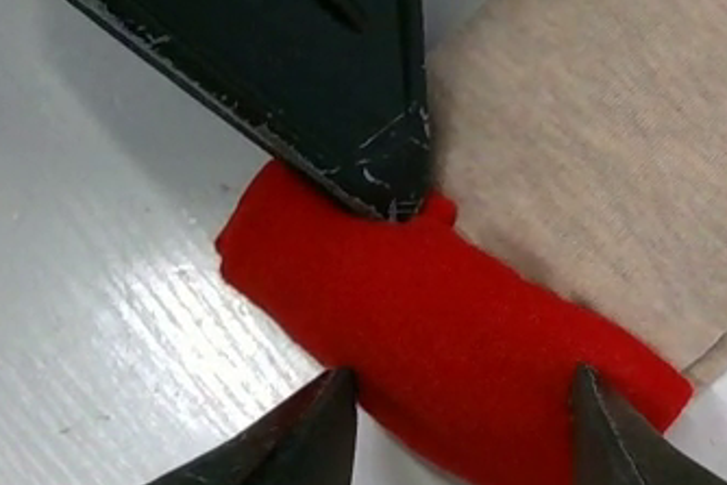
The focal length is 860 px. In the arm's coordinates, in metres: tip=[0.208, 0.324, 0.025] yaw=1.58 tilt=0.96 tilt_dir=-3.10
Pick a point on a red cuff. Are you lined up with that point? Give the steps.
Red cuff: at (464, 355)
Where the gripper would land if it went straight down: (460, 392)
Offset right in the image ≈ 0.001 m
Offset up in the image ≈ 0.007 m
Image right, in the arm's axes = (cos(yaw), sin(yaw)) = (cos(1.58), sin(1.58)) = (-0.009, 1.000)
Image up, in the arm's axes = (-sin(yaw), cos(yaw)) = (-1.000, -0.009)
Move = offset right × image right + offset up × image up = 0.001 × (-0.009, 1.000) + 0.007 × (-1.000, -0.009) = (-0.007, 0.001) m
New position = tip + move = (0.208, 0.324) + (-0.007, 0.001) = (0.201, 0.325) m
Distance to move = √((-0.007)² + 0.001²) = 0.007 m
Lined up (within 0.02 m)? 0.007 < 0.02, so yes
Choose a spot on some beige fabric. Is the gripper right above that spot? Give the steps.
Beige fabric: at (678, 105)
Where the gripper would land if it went straight down: (460, 392)
Offset right in the image ≈ 0.042 m
Offset up in the image ≈ 0.056 m
Image right, in the arm's axes = (cos(yaw), sin(yaw)) = (cos(1.58), sin(1.58)) = (-0.009, 1.000)
Image up, in the arm's axes = (-sin(yaw), cos(yaw)) = (-1.000, -0.009)
Move = offset right × image right + offset up × image up = 0.042 × (-0.009, 1.000) + 0.056 × (-1.000, -0.009) = (-0.056, 0.041) m
New position = tip + move = (0.208, 0.324) + (-0.056, 0.041) = (0.152, 0.365) m
Distance to move = √((-0.056)² + 0.041²) = 0.069 m
Lined up (within 0.02 m)? 0.069 ≥ 0.02, so no
